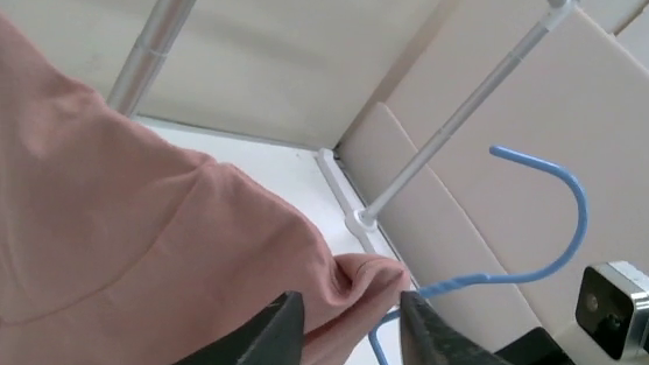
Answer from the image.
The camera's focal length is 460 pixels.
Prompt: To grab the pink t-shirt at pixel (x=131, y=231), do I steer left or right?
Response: left

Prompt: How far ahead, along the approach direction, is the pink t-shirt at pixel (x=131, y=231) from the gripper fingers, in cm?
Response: 4.2 cm

